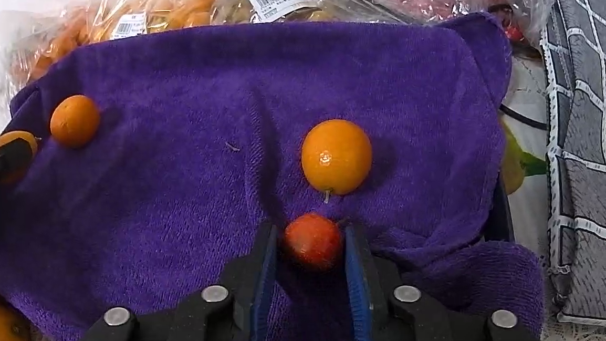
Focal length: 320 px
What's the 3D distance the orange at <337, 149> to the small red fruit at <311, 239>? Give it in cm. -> 4 cm
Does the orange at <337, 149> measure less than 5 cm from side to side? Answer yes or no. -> yes
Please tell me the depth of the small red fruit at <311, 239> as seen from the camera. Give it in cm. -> 11 cm
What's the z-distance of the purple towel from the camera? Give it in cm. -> 15 cm
